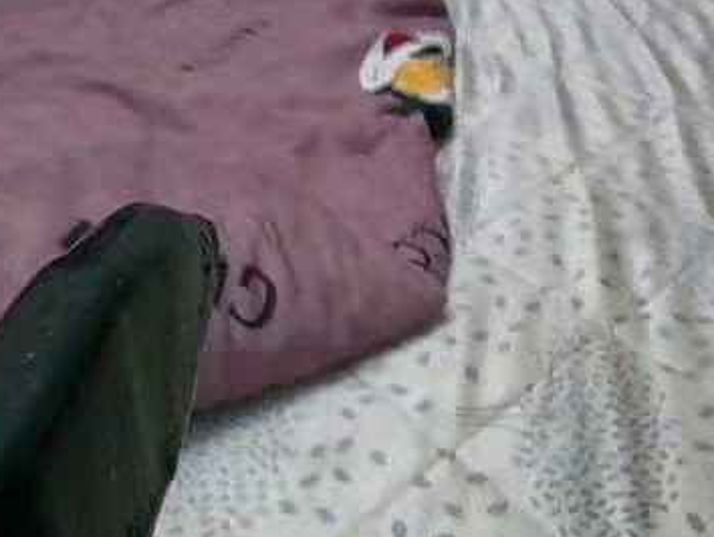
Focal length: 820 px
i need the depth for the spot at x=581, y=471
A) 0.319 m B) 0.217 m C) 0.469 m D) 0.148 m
A
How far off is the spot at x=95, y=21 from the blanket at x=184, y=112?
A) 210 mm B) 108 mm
A
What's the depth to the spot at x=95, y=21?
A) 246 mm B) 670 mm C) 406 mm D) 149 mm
B
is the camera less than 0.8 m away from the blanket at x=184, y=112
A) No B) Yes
B
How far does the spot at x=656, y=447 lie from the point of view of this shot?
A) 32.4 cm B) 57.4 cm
A
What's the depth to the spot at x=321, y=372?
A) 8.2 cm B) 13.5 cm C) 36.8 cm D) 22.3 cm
C
